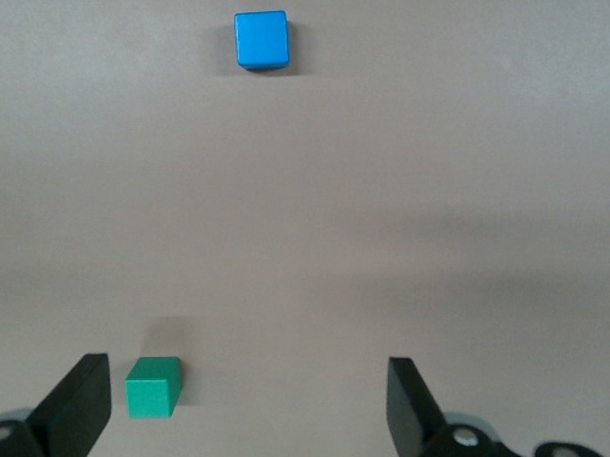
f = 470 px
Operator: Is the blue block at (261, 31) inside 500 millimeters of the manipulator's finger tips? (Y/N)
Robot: Y.
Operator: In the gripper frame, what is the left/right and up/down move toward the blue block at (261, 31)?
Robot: 9 millimeters to the left / 184 millimeters up.
